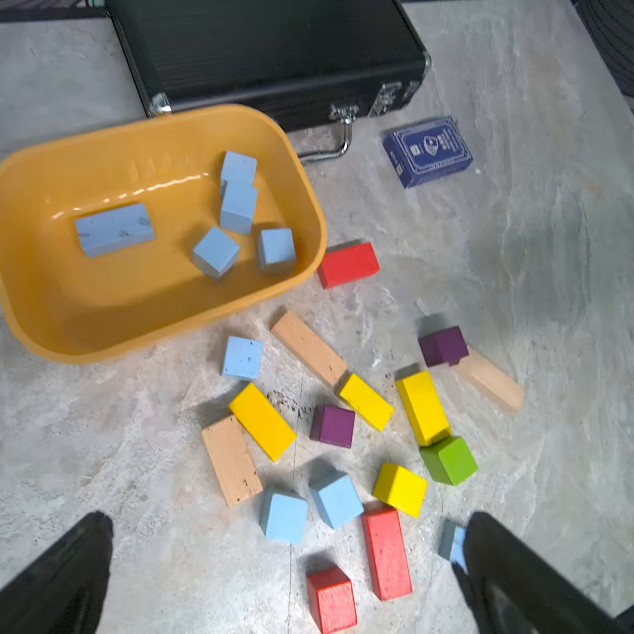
Q1. How far would my fingertips travel in a straight line to get to the yellow tub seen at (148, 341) (inches)? Digits only.
A1. 7.4

